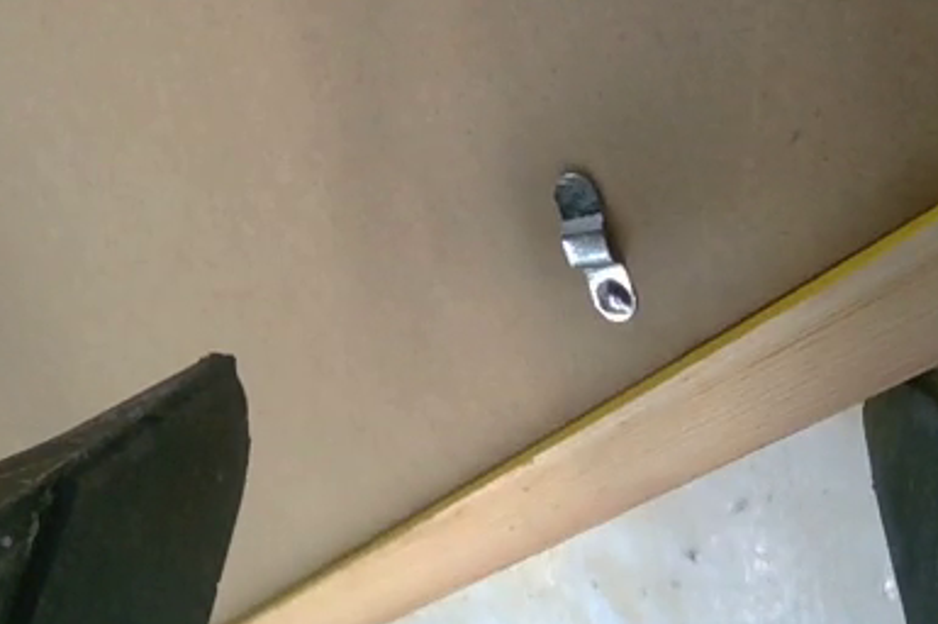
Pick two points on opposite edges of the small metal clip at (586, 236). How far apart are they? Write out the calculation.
Actual size ~ 2.6 cm
Edge pixels: (564, 175), (618, 324)
Size in pixels = sqrt((618 - 564)**2 + (324 - 175)**2) = 158 px
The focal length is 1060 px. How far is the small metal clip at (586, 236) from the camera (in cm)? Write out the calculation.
Distance = focal length * actual size / size in pixels = 1060 * 2.6 / 158 = 17.4 cm
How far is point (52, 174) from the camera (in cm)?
24.7
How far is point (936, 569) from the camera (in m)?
0.12
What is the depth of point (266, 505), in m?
0.26
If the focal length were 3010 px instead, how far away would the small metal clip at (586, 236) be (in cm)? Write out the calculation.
Distance = focal length * actual size / size in pixels = 3010 * 2.6 / 158 = 49.5 cm
